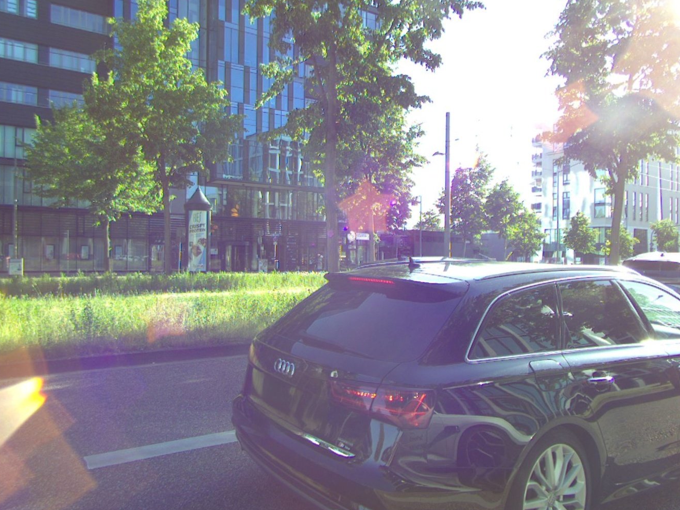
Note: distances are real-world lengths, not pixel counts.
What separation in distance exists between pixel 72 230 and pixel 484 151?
35.4 meters

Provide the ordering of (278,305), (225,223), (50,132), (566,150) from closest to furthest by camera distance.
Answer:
(278,305) < (566,150) < (50,132) < (225,223)

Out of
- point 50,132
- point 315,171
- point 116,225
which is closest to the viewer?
point 315,171

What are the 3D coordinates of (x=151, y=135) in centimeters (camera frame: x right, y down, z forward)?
(-702, -427, 1820)

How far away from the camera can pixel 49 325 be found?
6.96 meters

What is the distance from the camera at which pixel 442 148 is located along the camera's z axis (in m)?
27.8

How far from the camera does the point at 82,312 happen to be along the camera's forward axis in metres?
6.53

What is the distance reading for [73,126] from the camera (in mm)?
26853

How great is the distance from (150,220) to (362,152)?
25864 millimetres

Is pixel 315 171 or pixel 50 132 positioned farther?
pixel 50 132

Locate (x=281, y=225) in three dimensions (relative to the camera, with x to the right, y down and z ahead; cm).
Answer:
(-590, -278, 4995)

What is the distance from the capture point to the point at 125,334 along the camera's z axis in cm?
691

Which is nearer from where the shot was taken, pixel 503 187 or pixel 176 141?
pixel 176 141

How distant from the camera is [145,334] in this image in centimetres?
703

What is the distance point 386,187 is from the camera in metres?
23.7

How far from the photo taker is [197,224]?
29.0 metres

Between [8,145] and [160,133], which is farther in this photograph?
[8,145]

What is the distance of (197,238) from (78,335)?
75.8 feet

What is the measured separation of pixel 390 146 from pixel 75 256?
29085 mm

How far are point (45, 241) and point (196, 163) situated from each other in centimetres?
2650

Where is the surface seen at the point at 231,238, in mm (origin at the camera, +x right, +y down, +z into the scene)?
(-10195, -1493, 46512)

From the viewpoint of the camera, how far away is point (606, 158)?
1550 centimetres

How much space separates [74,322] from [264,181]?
41862mm
